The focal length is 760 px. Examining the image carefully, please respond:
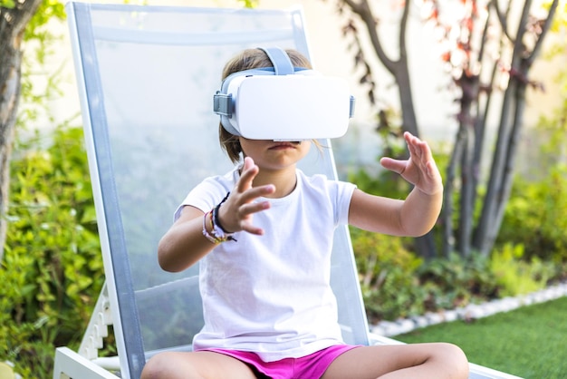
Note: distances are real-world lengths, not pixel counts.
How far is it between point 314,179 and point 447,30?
288 cm

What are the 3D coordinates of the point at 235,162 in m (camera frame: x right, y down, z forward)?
(-0.15, -0.08, 2.30)

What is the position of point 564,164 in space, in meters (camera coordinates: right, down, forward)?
(2.33, -0.21, 6.32)

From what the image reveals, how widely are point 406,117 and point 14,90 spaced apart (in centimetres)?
281

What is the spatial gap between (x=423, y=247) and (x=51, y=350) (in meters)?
2.56

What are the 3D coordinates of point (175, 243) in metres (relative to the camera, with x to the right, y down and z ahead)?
(-0.26, 0.13, 1.86)

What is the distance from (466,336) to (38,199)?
2263 millimetres

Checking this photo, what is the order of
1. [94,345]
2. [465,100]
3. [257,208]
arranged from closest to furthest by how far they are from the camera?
[257,208] → [94,345] → [465,100]

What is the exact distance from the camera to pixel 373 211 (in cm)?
221

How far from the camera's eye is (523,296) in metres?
4.64

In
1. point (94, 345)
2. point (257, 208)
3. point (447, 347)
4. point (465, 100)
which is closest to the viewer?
point (257, 208)

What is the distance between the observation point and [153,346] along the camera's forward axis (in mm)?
2350

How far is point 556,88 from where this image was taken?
679 centimetres

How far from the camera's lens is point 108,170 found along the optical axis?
2.38m

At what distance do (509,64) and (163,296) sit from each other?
343 cm

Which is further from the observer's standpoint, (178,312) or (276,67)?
(178,312)

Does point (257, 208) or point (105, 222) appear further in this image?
point (105, 222)

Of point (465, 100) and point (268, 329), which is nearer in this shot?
point (268, 329)

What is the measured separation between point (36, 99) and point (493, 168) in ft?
9.94

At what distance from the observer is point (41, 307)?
12.1 feet

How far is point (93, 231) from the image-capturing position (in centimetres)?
397

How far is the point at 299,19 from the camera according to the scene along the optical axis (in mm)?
2898

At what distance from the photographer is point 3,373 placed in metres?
2.75
